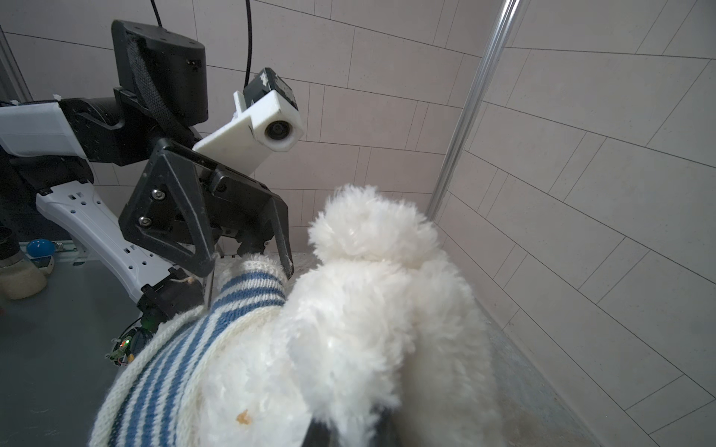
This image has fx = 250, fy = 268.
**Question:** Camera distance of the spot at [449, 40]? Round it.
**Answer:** Roughly 66 cm.

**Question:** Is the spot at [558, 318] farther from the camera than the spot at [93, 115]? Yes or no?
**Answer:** yes

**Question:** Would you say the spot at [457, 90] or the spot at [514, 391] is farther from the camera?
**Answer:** The more distant is the spot at [457, 90].

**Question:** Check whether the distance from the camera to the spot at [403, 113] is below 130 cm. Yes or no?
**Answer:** yes

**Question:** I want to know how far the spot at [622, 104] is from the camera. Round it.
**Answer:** Roughly 46 cm.

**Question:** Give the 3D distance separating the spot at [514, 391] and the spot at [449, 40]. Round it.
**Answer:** Somewhere around 81 cm.

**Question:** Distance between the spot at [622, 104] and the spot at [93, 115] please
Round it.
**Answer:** About 78 cm.

